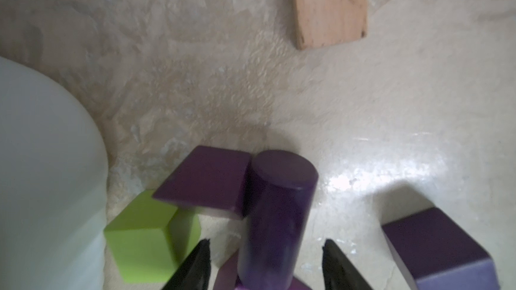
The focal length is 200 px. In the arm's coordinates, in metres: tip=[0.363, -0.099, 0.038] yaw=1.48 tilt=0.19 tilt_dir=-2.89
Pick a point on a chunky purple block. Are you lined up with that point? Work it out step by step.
Chunky purple block: at (438, 255)
Spot straight below the gripper: (267, 247)
Offset right in the image: about 0.076 m
Offset up in the image: about 0.002 m
Image right, in the arm's axes = (cos(yaw), sin(yaw)) = (cos(1.48), sin(1.48)) = (0.091, 0.996)
Image up, in the arm's axes = (-sin(yaw), cos(yaw)) = (-0.996, 0.091)
Move = offset right * image right + offset up * image up = 0.076 * (0.091, 0.996) + 0.002 * (-0.996, 0.091) = (0.005, 0.076) m
Goal = tip + move = (0.363, -0.099) + (0.005, 0.076) = (0.368, -0.023) m
Length of the move = sqrt(0.005^2 + 0.076^2) = 0.076 m
Lined up (within 0.02 m)? 0.076 >= 0.02, so no
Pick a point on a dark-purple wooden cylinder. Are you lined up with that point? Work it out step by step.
Dark-purple wooden cylinder: at (275, 225)
Spot straight below the gripper: (267, 247)
Offset right in the image: about 0.004 m
Offset up in the image: about 0.019 m
Image right, in the arm's axes = (cos(yaw), sin(yaw)) = (cos(1.48), sin(1.48)) = (0.091, 0.996)
Image up, in the arm's axes = (-sin(yaw), cos(yaw)) = (-0.996, 0.091)
Move = offset right * image right + offset up * image up = 0.004 * (0.091, 0.996) + 0.019 * (-0.996, 0.091) = (-0.019, 0.006) m
Goal = tip + move = (0.363, -0.099) + (-0.019, 0.006) = (0.344, -0.093) m
Length of the move = sqrt((-0.019)^2 + 0.006^2) = 0.01992 m
Lined up (within 0.02 m)? 0.01992 < 0.02, so yes
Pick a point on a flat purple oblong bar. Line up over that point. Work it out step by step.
Flat purple oblong bar: at (205, 178)
Spot straight below the gripper: (267, 247)
Offset right in the image: about -0.024 m
Offset up in the image: about 0.038 m
Image right, in the arm's axes = (cos(yaw), sin(yaw)) = (cos(1.48), sin(1.48)) = (0.091, 0.996)
Image up, in the arm's axes = (-sin(yaw), cos(yaw)) = (-0.996, 0.091)
Move = offset right * image right + offset up * image up = -0.024 * (0.091, 0.996) + 0.038 * (-0.996, 0.091) = (-0.040, -0.020) m
Goal = tip + move = (0.363, -0.099) + (-0.040, -0.020) = (0.323, -0.119) m
Length of the move = sqrt((-0.040)^2 + (-0.020)^2) = 0.045 m
Lined up already (within 0.02 m)? 0.045 >= 0.02, so no
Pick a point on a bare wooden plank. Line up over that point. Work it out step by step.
Bare wooden plank: at (329, 3)
Spot straight below the gripper: (267, 247)
Offset right in the image: about 0.022 m
Offset up in the image: about 0.096 m
Image right, in the arm's axes = (cos(yaw), sin(yaw)) = (cos(1.48), sin(1.48)) = (0.091, 0.996)
Image up, in the arm's axes = (-sin(yaw), cos(yaw)) = (-0.996, 0.091)
Move = offset right * image right + offset up * image up = 0.022 * (0.091, 0.996) + 0.096 * (-0.996, 0.091) = (-0.094, 0.031) m
Goal = tip + move = (0.363, -0.099) + (-0.094, 0.031) = (0.269, -0.068) m
Length of the move = sqrt((-0.094)^2 + 0.031^2) = 0.099 m
Lined up already (within 0.02 m)? 0.099 >= 0.02, so no
